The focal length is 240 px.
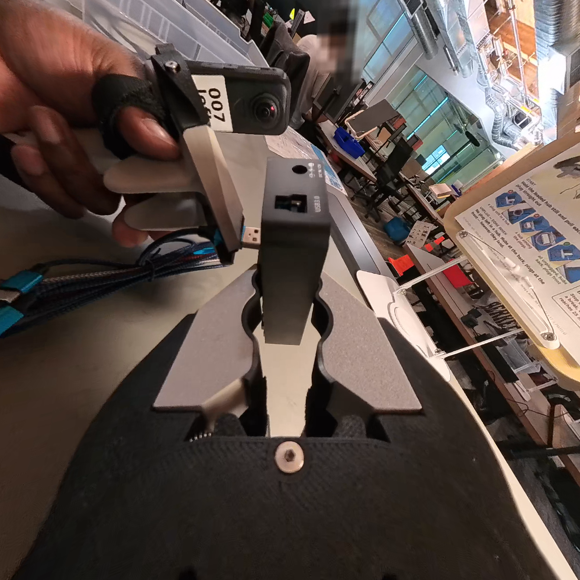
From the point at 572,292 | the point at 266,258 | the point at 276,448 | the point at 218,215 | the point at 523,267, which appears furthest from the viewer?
the point at 523,267

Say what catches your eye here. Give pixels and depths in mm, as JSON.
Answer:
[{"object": "plug", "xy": [251, 235], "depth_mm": 126}, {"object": "black USB hub", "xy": [293, 251], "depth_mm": 88}, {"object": "instruction sheet", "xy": [517, 235], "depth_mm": 383}]

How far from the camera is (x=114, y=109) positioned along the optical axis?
11.6 centimetres

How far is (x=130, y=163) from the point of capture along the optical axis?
12.6cm

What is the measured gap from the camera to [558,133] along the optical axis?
13.136 ft

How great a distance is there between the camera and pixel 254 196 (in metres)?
0.378

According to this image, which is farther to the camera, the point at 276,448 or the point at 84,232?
the point at 84,232

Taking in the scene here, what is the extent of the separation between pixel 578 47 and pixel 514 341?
139.86 inches

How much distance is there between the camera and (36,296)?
13.2cm

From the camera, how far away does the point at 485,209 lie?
0.418m

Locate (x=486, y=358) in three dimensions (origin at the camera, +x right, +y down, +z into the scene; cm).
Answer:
(103.7, 36.0, 128.4)

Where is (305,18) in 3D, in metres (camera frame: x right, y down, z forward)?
(0.149, -2.555, 2.291)

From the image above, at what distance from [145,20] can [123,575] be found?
21.35 inches

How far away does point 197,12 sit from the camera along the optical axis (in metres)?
0.468

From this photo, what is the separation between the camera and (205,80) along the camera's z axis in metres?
0.184

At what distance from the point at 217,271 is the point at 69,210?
11.9 centimetres

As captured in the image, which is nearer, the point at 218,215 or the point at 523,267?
the point at 218,215

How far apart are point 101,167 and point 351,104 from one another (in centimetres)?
392.0
